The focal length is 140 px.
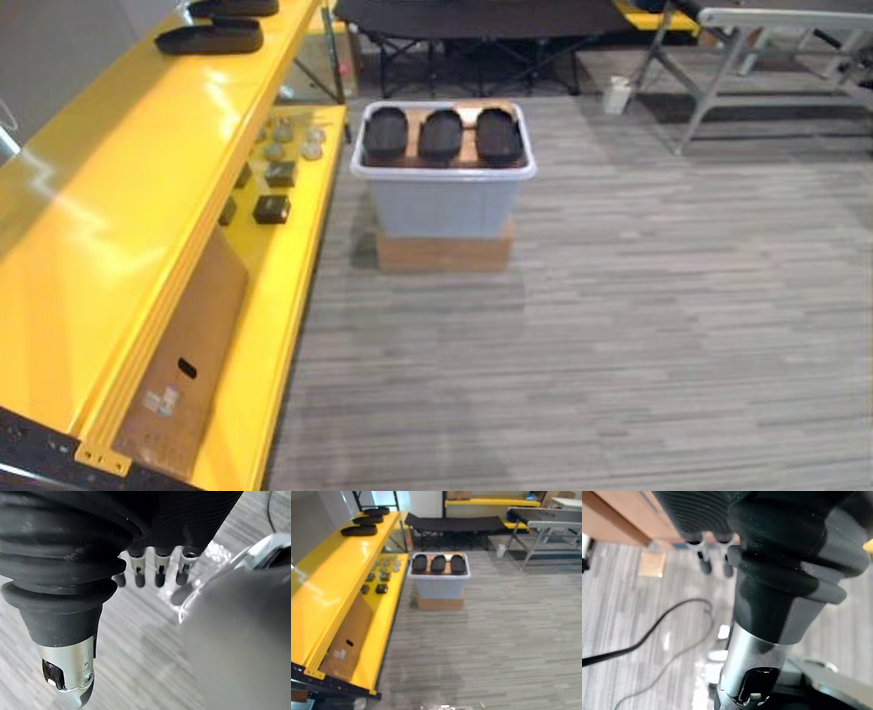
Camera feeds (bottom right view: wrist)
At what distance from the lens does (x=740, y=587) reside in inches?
3.32

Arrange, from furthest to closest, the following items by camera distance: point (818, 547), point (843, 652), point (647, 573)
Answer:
1. point (647, 573)
2. point (843, 652)
3. point (818, 547)

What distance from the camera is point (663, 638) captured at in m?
0.626

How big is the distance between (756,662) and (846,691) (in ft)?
0.352

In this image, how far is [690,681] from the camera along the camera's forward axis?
23.29 inches

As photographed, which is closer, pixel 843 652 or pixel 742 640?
pixel 742 640

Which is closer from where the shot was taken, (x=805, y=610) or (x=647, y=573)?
(x=805, y=610)

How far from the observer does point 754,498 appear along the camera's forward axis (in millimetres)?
62

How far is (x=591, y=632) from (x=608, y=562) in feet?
1.174

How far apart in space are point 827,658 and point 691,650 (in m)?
0.573

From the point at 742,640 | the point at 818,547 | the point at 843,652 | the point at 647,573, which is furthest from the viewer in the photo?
the point at 647,573

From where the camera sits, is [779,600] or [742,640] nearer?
[779,600]

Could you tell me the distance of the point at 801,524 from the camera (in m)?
0.057

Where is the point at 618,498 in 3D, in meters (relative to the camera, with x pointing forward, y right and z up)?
(0.412, -0.346, 0.324)

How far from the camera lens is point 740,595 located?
8.6cm

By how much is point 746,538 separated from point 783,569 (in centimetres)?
2.5

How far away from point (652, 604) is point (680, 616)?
6.16 inches

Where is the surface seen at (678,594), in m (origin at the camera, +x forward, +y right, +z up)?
(0.655, -0.255, 0.048)

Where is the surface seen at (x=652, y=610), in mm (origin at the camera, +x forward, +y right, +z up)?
(654, -375, -28)

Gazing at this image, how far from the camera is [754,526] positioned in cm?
6.4

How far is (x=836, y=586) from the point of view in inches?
2.84

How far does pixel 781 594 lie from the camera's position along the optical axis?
7.1cm

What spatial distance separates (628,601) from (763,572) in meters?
0.796
